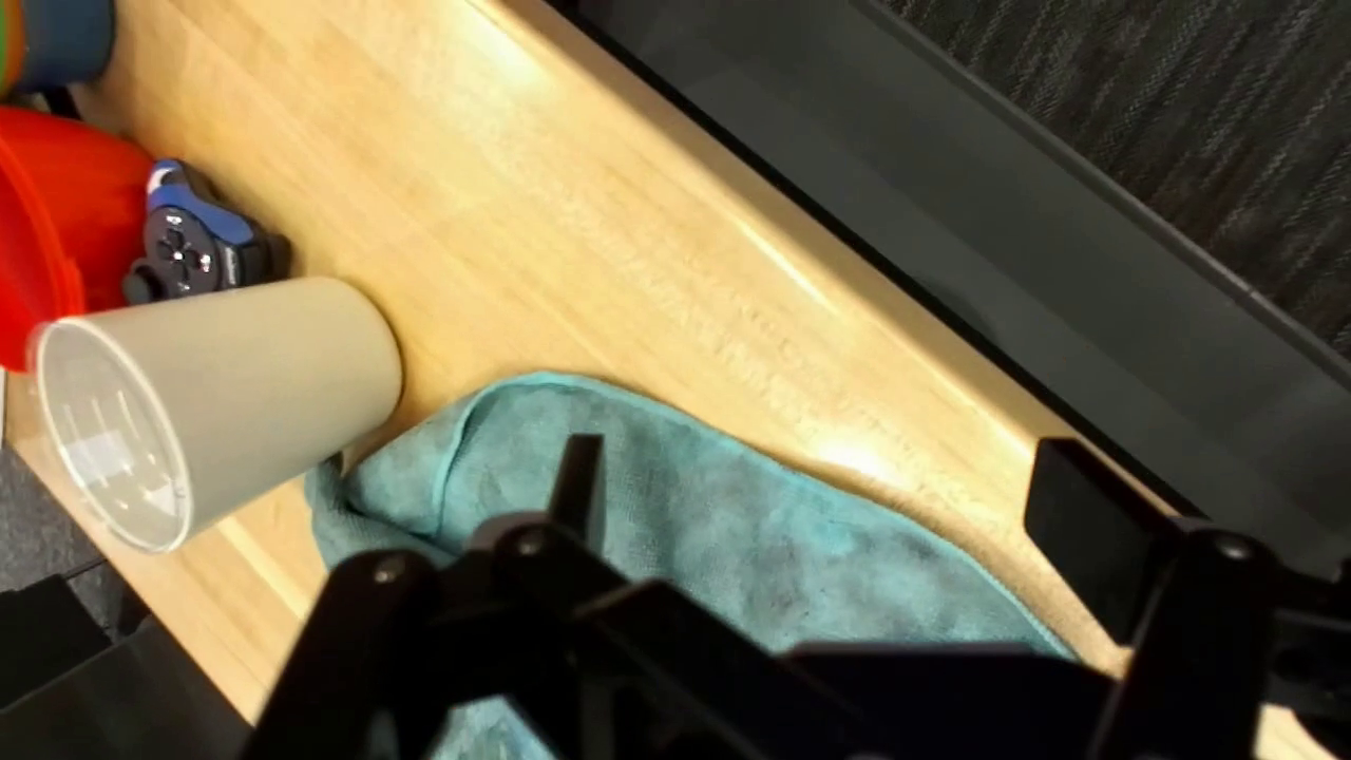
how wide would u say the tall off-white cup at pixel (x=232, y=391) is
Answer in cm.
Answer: About 8.9 cm across.
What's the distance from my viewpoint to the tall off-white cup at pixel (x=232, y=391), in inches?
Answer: Around 11.8 in.
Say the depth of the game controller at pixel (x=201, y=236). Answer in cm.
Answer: Roughly 36.5 cm.
